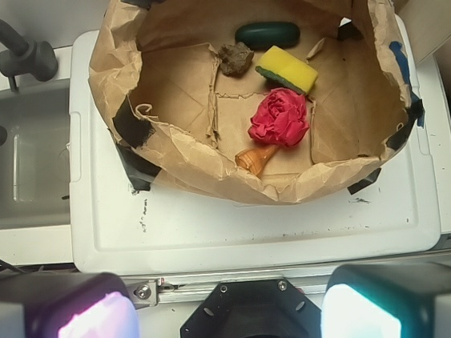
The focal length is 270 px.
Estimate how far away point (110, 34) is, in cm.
19.4
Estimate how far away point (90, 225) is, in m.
0.29
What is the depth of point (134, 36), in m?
0.21
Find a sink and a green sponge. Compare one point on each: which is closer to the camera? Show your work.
Sink: at (19, 160), depth ~ 38.1 cm
Green sponge: at (287, 69), depth ~ 26.1 cm
Comparison: 26.1 < 38.1
Closer: green sponge
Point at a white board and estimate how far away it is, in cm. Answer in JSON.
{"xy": [240, 231], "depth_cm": 28.7}
